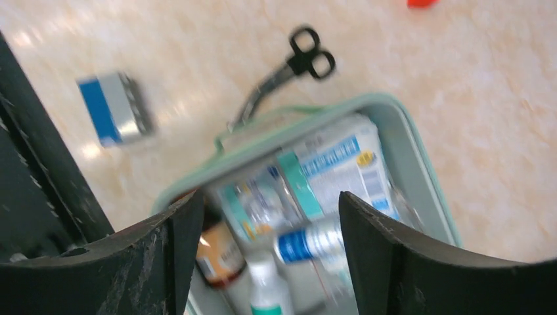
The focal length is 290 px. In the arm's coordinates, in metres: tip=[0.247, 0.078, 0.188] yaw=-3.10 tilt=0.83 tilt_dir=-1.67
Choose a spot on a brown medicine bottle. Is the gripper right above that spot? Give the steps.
Brown medicine bottle: pixel (219, 258)
Where the gripper would land: (250, 170)
Gap right in the picture ≈ -0.033 m
Gap up in the picture ≈ -0.084 m
Picture right, in the arm's axes = (cos(yaw), sin(yaw)) = (cos(-3.10), sin(-3.10)) = (-0.999, -0.042)
Picture up, in the arm's axes = (-sin(yaw), cos(yaw)) = (0.042, -0.999)
Move = gap right · picture right + gap up · picture up = -0.033 · (-0.999, -0.042) + (-0.084) · (0.042, -0.999) = (0.029, 0.085) m
Goal = tip + move = (0.247, 0.078) + (0.029, 0.085) = (0.276, 0.163) m
Distance to move = √(0.029² + 0.085²) = 0.090 m
Lined up (within 0.02 m)? 0.090 ≥ 0.02, so no
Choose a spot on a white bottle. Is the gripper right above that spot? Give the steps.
White bottle: pixel (269, 298)
Where the gripper would land: (250, 170)
Gap right in the picture ≈ 0.019 m
Gap up in the picture ≈ -0.132 m
Picture right, in the arm's axes = (cos(yaw), sin(yaw)) = (cos(-3.10), sin(-3.10)) = (-0.999, -0.042)
Picture up, in the arm's axes = (-sin(yaw), cos(yaw)) = (0.042, -0.999)
Move = gap right · picture right + gap up · picture up = 0.019 · (-0.999, -0.042) + (-0.132) · (0.042, -0.999) = (-0.025, 0.131) m
Goal = tip + move = (0.247, 0.078) + (-0.025, 0.131) = (0.222, 0.209) m
Distance to move = √((-0.025)² + 0.131²) = 0.133 m
Lined up (within 0.02 m)? 0.133 ≥ 0.02, so no
